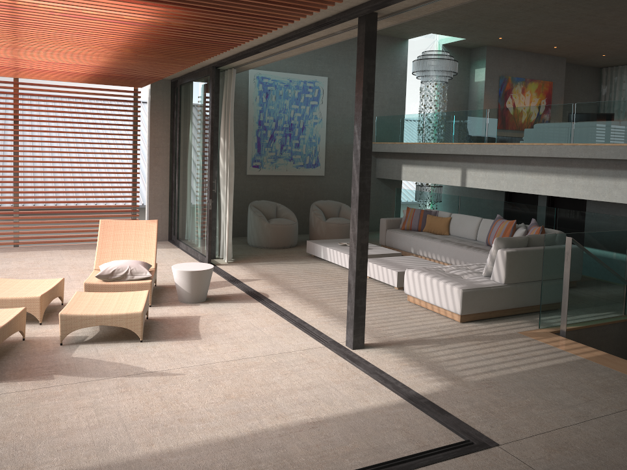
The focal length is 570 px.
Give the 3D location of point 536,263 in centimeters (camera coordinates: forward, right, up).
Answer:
(640, 248, -31)

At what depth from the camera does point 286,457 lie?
11.2 feet

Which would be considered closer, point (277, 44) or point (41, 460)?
point (41, 460)

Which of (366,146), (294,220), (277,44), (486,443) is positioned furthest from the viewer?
(294,220)

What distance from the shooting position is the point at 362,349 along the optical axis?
519 cm

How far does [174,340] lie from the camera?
533cm

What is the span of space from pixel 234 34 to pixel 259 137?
20.3 feet

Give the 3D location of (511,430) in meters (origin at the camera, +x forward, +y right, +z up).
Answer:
(3.78, 1.27, -1.25)

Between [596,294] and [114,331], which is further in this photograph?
[596,294]

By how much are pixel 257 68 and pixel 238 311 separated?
6.21m

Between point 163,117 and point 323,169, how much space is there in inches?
135

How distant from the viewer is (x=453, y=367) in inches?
190

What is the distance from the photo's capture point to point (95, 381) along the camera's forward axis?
14.4 ft

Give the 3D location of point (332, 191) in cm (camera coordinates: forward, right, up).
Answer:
(1216, 40, 92)

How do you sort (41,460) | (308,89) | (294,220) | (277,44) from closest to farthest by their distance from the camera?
(41,460)
(277,44)
(294,220)
(308,89)

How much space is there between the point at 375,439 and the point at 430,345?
6.04 feet

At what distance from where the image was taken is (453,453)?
11.4ft

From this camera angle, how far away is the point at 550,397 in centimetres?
430

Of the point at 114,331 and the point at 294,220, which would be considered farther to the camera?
the point at 294,220

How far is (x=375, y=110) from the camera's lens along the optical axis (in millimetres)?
12360

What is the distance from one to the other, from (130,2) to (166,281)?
14.1 feet

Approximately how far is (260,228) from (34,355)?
18.2ft

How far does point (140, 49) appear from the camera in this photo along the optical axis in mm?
5953
